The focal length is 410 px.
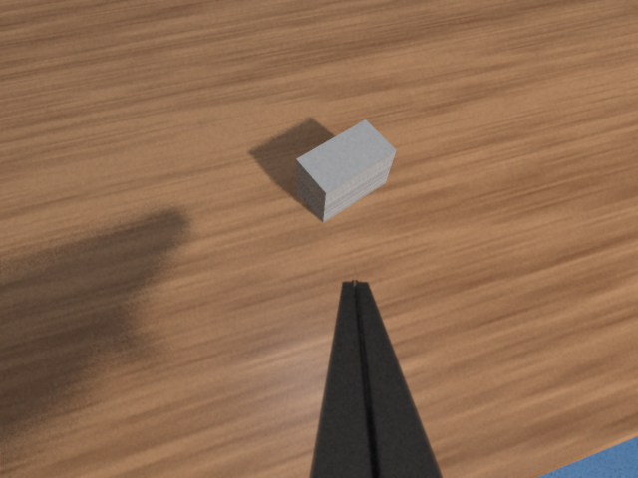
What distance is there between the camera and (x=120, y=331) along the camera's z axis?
0.641ft

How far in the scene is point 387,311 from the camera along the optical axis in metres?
0.205

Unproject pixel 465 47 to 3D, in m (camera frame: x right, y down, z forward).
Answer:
(0.104, -0.137, 0.293)

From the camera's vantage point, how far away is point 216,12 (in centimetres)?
30.0

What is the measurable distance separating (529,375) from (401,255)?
0.271 ft

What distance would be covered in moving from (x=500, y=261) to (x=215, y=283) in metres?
0.150

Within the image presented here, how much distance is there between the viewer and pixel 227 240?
0.219m

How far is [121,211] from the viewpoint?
22.4cm

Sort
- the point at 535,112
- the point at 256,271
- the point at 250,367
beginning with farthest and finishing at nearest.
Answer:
the point at 535,112, the point at 256,271, the point at 250,367

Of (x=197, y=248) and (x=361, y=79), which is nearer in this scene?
(x=197, y=248)

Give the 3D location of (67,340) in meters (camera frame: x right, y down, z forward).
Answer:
(-0.118, 0.047, 0.193)

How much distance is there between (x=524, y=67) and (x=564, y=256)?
145 millimetres

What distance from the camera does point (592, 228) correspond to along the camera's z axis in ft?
0.755

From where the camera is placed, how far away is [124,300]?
7.96 inches

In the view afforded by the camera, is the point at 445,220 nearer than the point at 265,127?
Yes

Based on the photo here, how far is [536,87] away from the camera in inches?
10.95

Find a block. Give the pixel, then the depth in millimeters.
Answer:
[344, 169], 205 millimeters

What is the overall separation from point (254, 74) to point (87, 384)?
0.206 m
